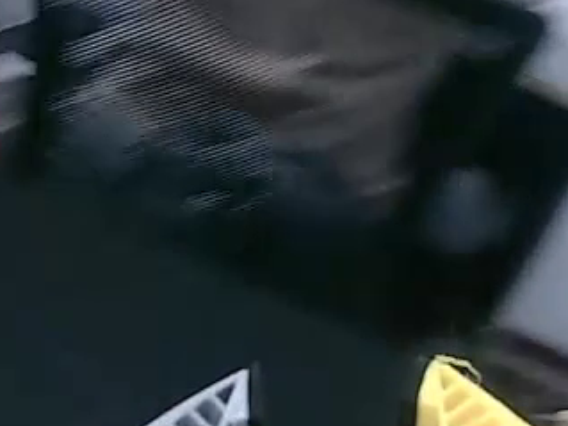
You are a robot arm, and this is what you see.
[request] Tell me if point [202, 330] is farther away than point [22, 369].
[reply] Yes
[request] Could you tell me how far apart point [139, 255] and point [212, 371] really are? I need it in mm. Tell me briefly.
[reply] Approximately 98 mm.
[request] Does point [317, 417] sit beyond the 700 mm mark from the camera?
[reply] No
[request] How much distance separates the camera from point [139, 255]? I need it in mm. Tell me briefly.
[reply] Close to 504 mm.
